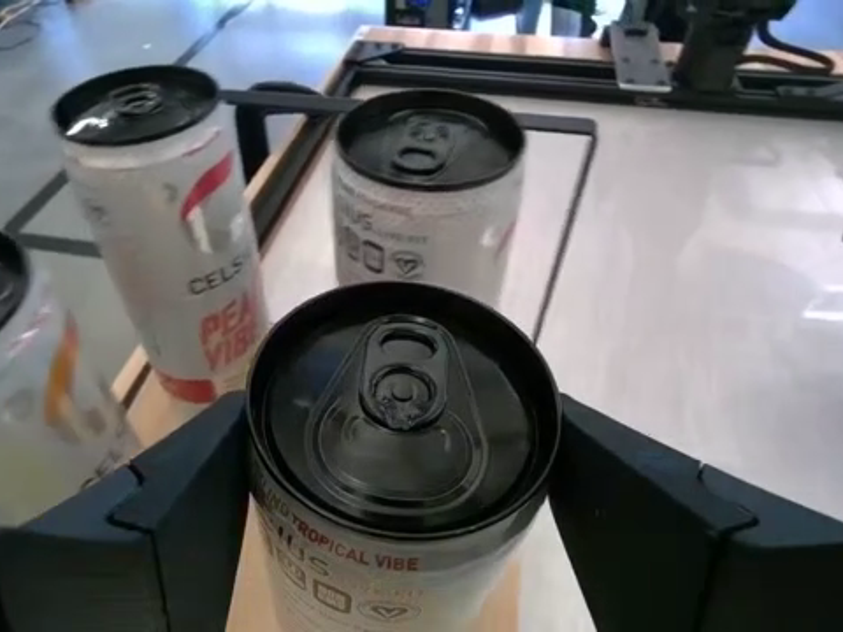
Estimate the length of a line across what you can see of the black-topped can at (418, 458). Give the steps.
Actual size ≈ 4.7 cm
Opposite edges: (252, 458), (555, 458)
Size in pixels = 555 − 252 = 303 px
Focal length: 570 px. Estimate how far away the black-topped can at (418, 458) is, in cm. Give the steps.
Depth = focal length × actual size ÷ size in pixels = 570 × 4.7 ÷ 303 = 8.8 cm
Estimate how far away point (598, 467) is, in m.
0.083
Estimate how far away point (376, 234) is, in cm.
16.2
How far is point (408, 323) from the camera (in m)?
0.105
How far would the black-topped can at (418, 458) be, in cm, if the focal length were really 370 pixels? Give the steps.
Depth = focal length × actual size ÷ size in pixels = 370 × 4.7 ÷ 303 = 5.7 cm
